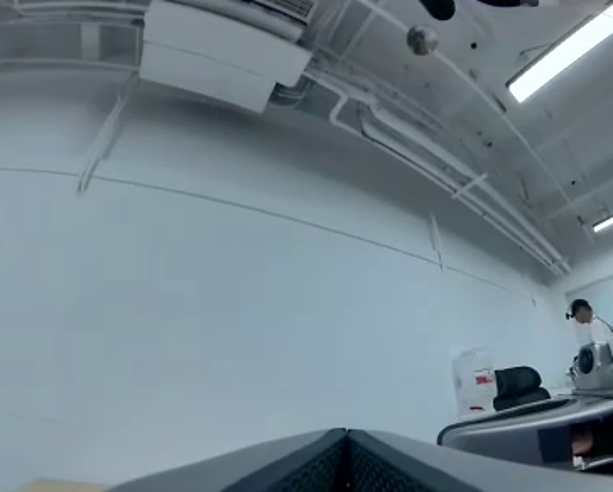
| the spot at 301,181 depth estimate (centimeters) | 193.6 |
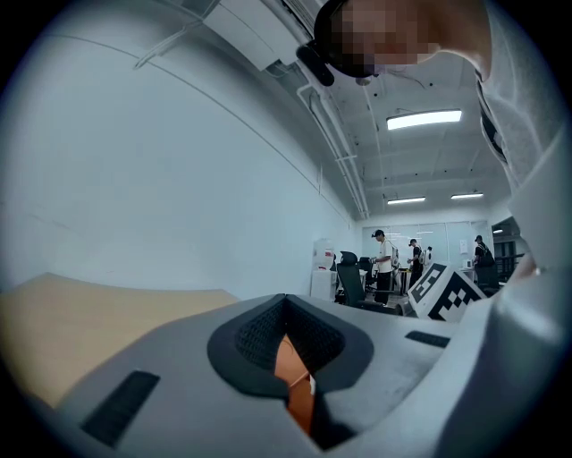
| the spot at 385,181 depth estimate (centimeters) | 406.7 |
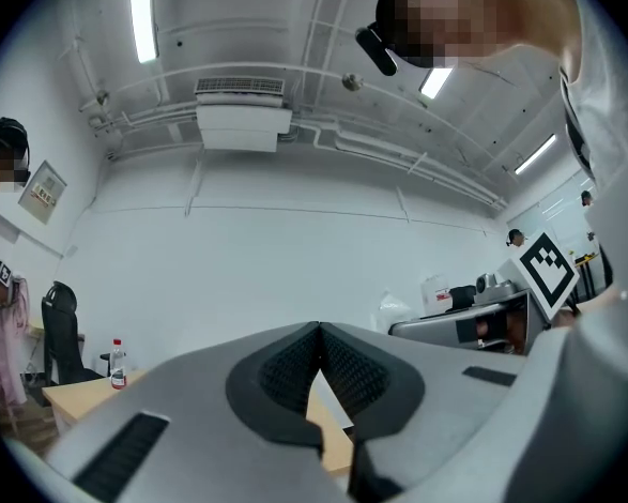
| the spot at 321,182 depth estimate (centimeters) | 198.5 |
